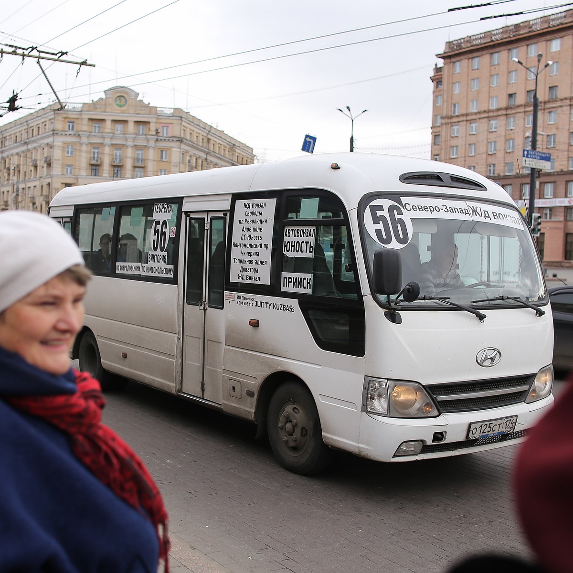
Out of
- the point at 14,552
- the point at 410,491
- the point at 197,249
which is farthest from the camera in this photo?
the point at 197,249

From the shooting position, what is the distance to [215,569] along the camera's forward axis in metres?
4.02

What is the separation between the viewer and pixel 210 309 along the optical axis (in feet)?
23.4

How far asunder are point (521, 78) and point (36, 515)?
84.3 meters

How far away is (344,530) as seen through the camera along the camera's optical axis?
4840 millimetres

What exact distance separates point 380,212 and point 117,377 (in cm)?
531

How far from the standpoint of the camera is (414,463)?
662 centimetres

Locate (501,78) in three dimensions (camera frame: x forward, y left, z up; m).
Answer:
(79.44, -24.58, 23.76)

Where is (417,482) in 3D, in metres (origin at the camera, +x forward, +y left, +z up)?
(6.04, -1.14, -1.70)

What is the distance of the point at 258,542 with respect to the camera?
458 cm

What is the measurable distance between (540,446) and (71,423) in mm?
976

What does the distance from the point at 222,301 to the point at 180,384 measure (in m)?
1.19

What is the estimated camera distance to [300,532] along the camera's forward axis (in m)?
4.78

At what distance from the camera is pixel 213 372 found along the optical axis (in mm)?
7043

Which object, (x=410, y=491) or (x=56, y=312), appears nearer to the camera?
(x=56, y=312)

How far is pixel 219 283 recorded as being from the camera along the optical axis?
7.05 metres

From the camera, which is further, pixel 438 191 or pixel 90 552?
pixel 438 191

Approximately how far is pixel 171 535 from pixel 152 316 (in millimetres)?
3779

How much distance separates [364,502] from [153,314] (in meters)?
3.62

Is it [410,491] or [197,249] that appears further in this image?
[197,249]

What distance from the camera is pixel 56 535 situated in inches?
57.1

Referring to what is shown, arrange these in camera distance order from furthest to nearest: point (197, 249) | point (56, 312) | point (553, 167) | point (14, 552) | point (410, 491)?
point (553, 167), point (197, 249), point (410, 491), point (56, 312), point (14, 552)

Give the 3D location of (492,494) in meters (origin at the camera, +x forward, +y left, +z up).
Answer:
(5.75, -1.70, -1.72)
